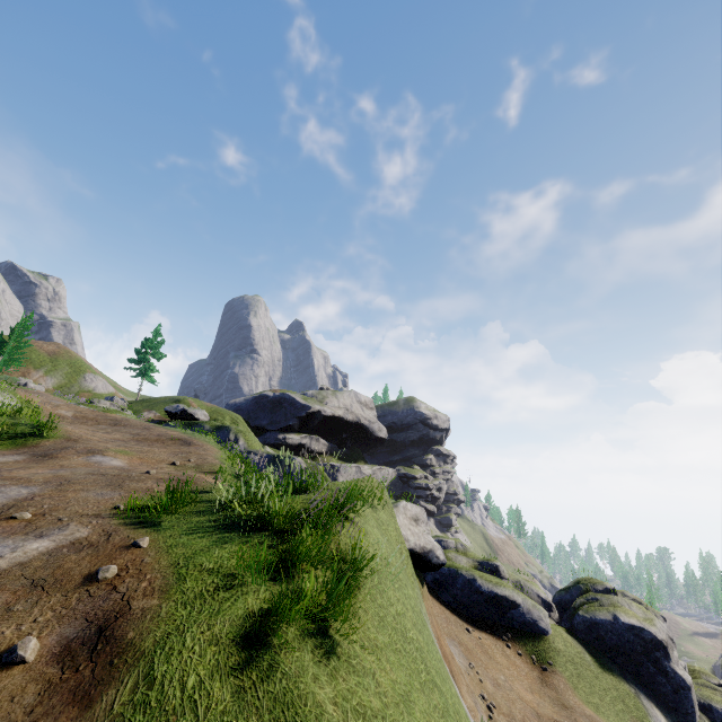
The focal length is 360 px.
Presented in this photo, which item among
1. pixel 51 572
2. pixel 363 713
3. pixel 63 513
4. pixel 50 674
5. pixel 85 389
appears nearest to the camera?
pixel 50 674

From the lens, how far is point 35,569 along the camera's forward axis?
15.6ft

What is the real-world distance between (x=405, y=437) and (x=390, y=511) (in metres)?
59.4

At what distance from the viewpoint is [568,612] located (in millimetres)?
21438

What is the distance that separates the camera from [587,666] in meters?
18.1

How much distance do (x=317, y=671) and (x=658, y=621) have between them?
26.5 metres

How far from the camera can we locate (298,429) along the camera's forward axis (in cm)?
5372

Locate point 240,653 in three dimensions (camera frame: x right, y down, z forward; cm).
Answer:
(-139, 338, 417)

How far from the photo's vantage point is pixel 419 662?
665cm

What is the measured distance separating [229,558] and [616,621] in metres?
24.5

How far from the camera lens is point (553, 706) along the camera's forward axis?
1512 centimetres

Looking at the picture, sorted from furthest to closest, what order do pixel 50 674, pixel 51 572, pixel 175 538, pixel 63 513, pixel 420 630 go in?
pixel 420 630, pixel 63 513, pixel 175 538, pixel 51 572, pixel 50 674

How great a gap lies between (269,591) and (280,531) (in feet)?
5.26

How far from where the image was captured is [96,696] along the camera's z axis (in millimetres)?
3373

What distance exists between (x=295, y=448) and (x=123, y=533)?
159ft

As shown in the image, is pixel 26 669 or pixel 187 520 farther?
pixel 187 520

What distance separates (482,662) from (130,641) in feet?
58.2

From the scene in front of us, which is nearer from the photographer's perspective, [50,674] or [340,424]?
[50,674]

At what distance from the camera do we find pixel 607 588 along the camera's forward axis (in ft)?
73.9

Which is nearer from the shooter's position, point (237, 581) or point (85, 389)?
point (237, 581)

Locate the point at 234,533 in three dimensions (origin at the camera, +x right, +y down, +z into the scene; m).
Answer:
(-2.22, 3.02, 6.33)

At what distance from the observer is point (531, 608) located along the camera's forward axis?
19516 millimetres

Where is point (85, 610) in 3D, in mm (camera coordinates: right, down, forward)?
(-3208, 2907, 4199)
